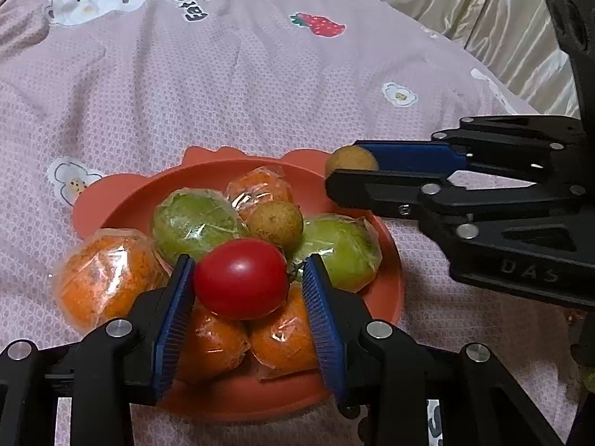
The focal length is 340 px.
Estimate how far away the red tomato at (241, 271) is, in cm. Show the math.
Physical size ≈ 2.8 cm
Edges: (241, 238), (241, 319)
Size in the image = 319 - 238 = 81 px
Depth = focal length × physical size / size in the image = 340 × 2.8 / 81 = 11.8 cm
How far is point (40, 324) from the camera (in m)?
0.121
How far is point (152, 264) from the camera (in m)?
0.114
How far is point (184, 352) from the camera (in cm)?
11.3
